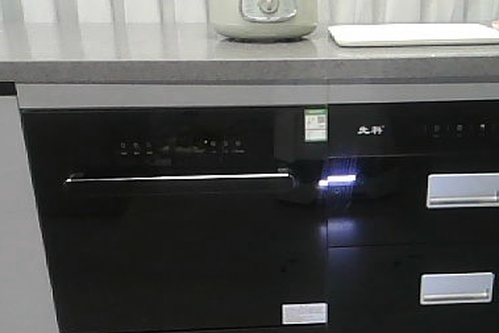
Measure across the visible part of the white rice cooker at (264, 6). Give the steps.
Real size ≈ 23.3 cm
Opposite edges: (210, 6), (316, 6)
Size in pixels = 316 - 210 = 106 px
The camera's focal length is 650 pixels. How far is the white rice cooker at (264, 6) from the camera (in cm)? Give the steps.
Distance from the camera = focal length × real size / size in pixels = 650 × 23.3 / 106 = 142.9 cm
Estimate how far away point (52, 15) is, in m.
1.787
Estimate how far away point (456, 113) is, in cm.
130.6
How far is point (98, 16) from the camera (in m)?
1.794
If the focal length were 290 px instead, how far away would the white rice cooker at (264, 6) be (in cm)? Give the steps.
Distance from the camera = focal length × real size / size in pixels = 290 × 23.3 / 106 = 63.7 cm
